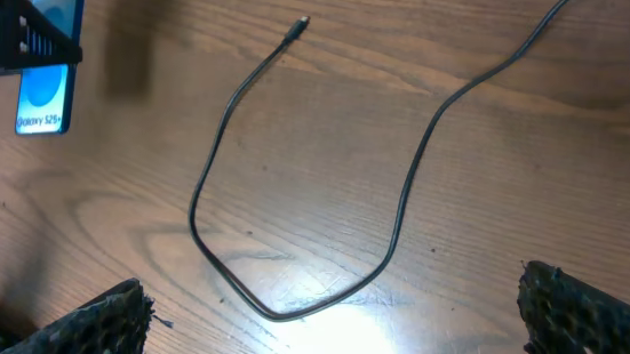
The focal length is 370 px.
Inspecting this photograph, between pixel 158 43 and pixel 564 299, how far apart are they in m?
0.464

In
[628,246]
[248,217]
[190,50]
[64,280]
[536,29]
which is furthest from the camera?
[64,280]

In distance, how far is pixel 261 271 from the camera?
0.365m

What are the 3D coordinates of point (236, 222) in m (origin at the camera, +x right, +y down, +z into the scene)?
(-0.080, 0.045, 0.378)

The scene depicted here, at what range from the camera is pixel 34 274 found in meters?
0.460

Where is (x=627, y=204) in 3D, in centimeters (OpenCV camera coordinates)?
(23.6, 2.1, 27.4)

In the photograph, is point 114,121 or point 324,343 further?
point 114,121

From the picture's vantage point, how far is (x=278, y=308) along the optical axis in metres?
0.355

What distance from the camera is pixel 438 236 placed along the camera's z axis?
31.6cm

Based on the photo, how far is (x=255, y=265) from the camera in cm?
36.7

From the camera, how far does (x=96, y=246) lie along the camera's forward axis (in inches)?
17.05

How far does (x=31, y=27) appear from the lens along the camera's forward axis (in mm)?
306

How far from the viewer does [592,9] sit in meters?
0.293

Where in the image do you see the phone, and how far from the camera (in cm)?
[47, 87], 35.3 cm

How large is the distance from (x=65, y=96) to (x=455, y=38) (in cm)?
36.4

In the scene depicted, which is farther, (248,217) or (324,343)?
(248,217)

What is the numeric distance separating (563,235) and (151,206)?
0.396 meters

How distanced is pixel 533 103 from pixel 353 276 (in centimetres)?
21.3
